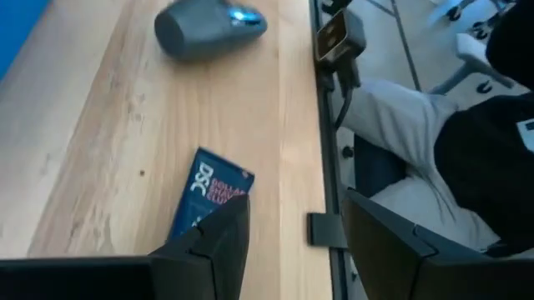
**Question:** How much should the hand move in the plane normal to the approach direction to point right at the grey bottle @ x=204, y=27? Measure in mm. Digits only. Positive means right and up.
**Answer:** [-56, 74]

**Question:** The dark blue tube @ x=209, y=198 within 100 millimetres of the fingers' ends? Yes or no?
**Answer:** Yes

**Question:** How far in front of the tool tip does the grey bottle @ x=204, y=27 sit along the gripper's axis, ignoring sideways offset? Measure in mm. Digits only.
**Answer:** 111

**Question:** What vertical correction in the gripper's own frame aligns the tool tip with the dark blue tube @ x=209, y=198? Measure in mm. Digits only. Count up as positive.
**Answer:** -28

